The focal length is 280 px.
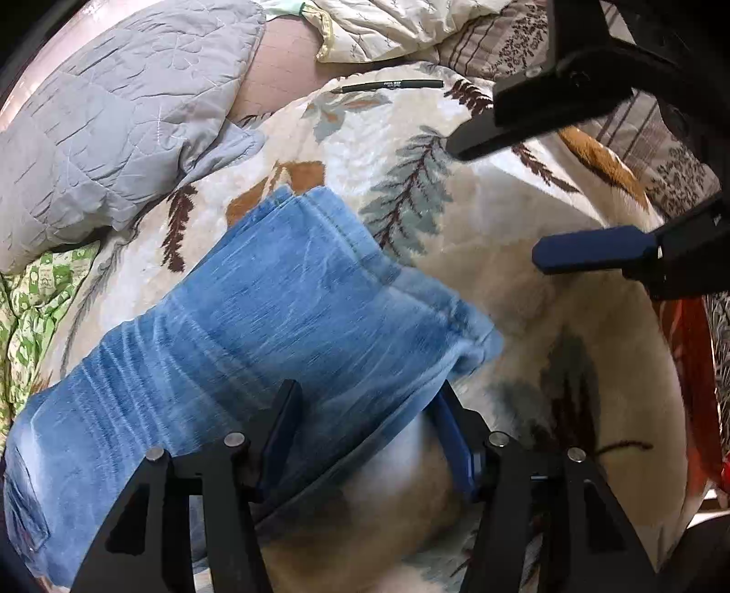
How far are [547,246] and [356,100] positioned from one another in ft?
1.030

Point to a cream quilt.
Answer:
(410,23)

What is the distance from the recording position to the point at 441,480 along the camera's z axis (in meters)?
0.100

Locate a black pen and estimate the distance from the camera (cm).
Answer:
[392, 85], 28.8 cm

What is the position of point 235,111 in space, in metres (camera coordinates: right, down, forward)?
(-0.196, -0.308, 0.311)

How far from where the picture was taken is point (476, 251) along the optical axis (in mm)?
149

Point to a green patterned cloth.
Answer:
(36,310)

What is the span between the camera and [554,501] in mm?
54

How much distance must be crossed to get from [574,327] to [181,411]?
0.202m

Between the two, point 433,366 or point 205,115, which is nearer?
point 433,366

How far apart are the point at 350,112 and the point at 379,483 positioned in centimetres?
34.6

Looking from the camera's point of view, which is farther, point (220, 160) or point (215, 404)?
point (220, 160)

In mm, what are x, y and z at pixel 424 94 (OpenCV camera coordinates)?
(76, -270, 261)

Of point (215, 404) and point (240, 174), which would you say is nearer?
point (215, 404)

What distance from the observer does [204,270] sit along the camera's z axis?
15.3 cm

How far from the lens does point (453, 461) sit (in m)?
0.082

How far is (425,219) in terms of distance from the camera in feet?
0.565

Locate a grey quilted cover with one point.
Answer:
[114,136]

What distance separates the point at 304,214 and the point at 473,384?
0.432 feet

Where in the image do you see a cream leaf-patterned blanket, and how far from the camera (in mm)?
[479, 227], 150 mm

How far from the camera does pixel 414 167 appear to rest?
188mm

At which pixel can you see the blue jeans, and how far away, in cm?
[273,319], 13.6 cm

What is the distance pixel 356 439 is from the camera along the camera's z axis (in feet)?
0.330
